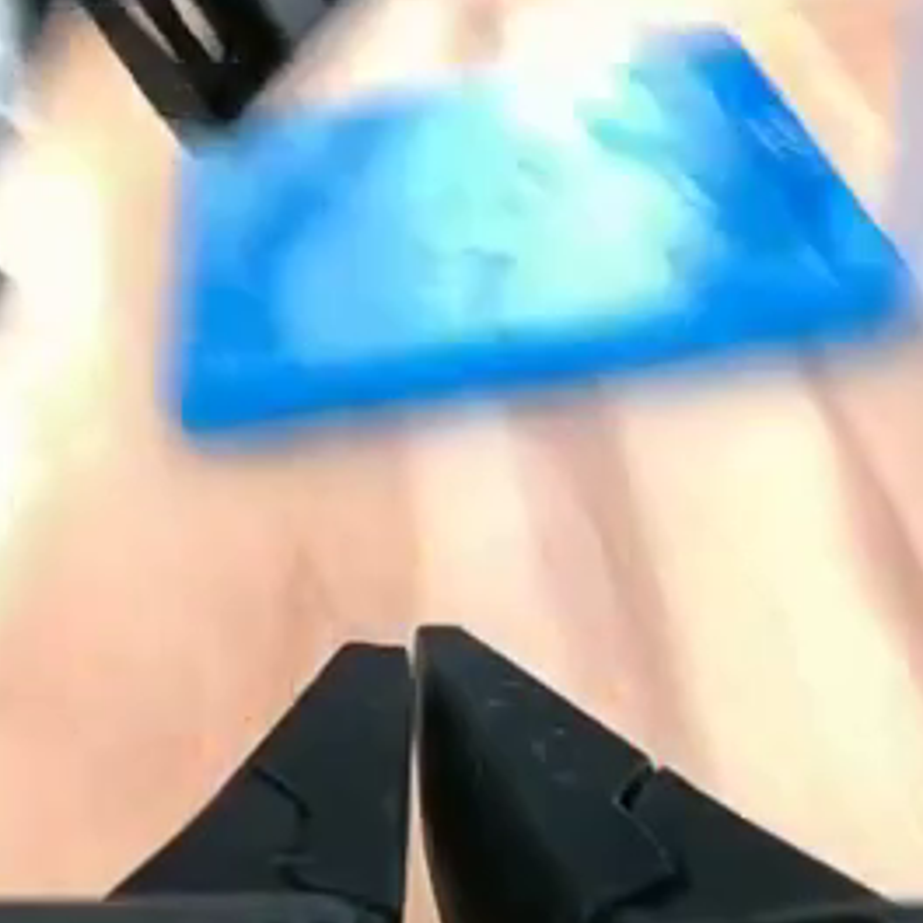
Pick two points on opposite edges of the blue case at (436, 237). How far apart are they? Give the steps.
Actual size ≈ 17.3 cm
Edges: (181, 278), (833, 174)
Size in pixels = √((833 - 181)² + (278 - 174)²) = 660 px
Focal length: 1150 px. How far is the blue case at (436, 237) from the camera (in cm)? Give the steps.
Depth = focal length · actual size / size in pixels = 1150 · 17.3 / 660 = 30.1 cm
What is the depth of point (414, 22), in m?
0.437
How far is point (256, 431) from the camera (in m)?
0.282
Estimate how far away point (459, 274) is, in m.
0.293
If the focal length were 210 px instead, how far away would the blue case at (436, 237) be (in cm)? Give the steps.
Depth = focal length · actual size / size in pixels = 210 · 17.3 / 660 = 5.5 cm
